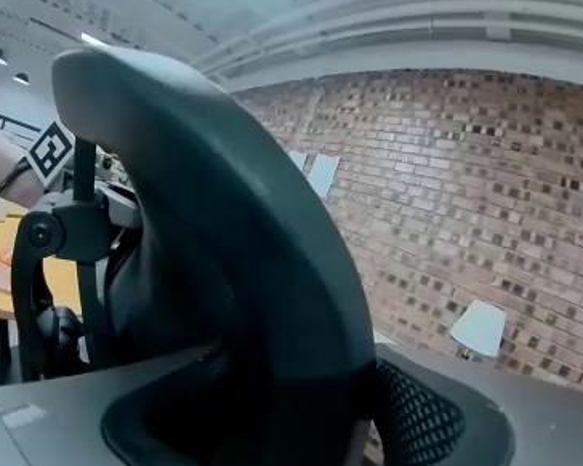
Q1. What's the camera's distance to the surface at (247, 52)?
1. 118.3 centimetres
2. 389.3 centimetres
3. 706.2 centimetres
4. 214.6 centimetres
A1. 4

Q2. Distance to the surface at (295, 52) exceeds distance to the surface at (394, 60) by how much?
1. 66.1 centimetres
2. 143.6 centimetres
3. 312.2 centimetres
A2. 1

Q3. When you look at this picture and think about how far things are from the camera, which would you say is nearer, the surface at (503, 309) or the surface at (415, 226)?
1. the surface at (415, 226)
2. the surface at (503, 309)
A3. 2

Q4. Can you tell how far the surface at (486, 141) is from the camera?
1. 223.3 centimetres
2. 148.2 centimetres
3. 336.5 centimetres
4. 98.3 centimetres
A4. 4

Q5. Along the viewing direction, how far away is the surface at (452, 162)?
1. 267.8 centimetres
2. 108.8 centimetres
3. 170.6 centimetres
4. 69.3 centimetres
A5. 2

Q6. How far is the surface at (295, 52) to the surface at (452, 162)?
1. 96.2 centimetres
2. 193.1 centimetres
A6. 2

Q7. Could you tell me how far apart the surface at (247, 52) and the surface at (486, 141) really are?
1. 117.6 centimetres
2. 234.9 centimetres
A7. 2

